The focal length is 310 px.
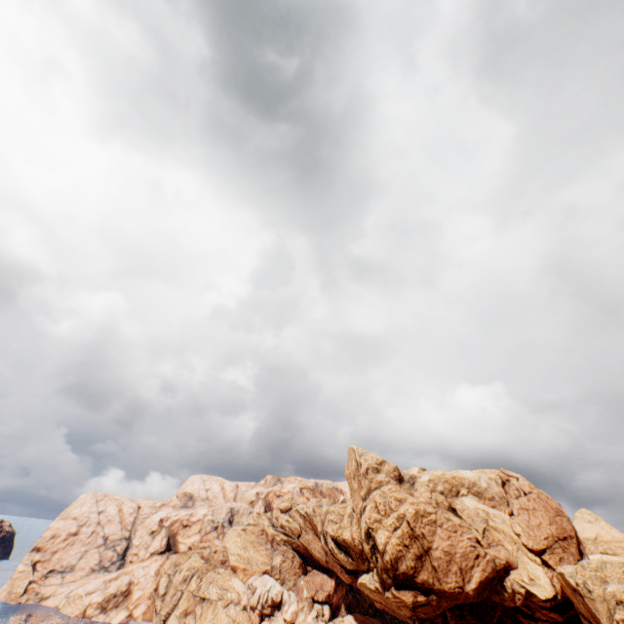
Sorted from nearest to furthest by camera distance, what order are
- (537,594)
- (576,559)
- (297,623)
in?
(537,594) < (576,559) < (297,623)

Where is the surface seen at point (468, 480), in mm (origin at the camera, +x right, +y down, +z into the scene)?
(35548, 38206, 70875)

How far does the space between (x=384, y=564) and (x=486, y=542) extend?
19.2 meters

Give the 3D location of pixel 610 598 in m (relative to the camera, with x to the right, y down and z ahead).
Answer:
(40.44, 38.72, 42.22)

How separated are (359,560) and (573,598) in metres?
40.6

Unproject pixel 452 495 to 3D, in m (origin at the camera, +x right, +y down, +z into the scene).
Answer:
(30.93, 40.35, 68.50)

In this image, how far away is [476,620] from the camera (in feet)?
182

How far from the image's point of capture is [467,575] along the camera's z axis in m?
52.0

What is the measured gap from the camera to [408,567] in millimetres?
54000

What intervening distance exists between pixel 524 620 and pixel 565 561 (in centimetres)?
1291

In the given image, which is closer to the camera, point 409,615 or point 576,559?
point 576,559

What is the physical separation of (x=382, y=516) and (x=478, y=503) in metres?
23.5

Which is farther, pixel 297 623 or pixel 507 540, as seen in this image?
pixel 297 623

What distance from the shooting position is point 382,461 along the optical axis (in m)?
72.1

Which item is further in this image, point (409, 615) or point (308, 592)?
point (308, 592)

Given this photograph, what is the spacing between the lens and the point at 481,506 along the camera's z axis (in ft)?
219

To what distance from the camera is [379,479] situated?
68250mm

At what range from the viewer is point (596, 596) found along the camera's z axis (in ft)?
143

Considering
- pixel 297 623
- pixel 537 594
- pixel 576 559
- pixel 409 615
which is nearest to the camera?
pixel 537 594

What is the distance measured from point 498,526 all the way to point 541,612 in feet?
42.2

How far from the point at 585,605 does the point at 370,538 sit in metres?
33.2

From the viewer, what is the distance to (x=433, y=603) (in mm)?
52969

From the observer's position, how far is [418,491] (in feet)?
226
